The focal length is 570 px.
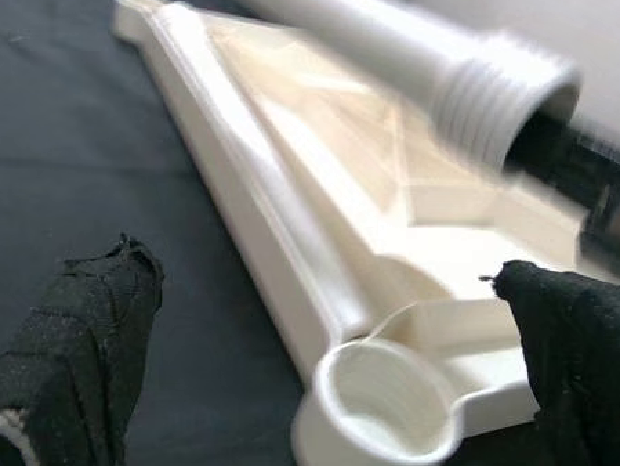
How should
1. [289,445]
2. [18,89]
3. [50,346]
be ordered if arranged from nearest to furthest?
[50,346] → [289,445] → [18,89]

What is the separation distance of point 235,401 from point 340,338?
5.0 cm

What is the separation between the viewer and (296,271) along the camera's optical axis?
26.6 centimetres

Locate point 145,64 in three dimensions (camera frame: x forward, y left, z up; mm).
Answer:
(473, 142, 144)

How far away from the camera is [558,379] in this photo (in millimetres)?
87

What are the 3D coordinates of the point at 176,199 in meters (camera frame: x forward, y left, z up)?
(0.322, 0.078, 0.019)

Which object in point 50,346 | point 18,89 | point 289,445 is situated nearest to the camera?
point 50,346

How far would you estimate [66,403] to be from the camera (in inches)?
2.61

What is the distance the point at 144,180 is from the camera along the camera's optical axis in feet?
1.077

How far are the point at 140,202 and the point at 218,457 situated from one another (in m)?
0.155

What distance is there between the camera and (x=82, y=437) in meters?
0.070

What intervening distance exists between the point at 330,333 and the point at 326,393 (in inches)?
1.36

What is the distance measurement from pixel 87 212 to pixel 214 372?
0.118m

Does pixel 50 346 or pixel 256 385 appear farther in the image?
pixel 256 385

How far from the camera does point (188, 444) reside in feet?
0.673

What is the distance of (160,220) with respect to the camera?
30.3 cm

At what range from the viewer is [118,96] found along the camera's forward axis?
0.405 meters

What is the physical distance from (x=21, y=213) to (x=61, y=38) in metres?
0.251

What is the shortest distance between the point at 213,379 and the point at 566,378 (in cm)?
16.8

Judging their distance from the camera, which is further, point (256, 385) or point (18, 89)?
point (18, 89)

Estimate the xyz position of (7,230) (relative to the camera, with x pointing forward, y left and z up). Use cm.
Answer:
(26.0, 14.2, 0.1)

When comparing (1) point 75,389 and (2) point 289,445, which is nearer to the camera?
(1) point 75,389

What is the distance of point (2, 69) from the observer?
15.11 inches
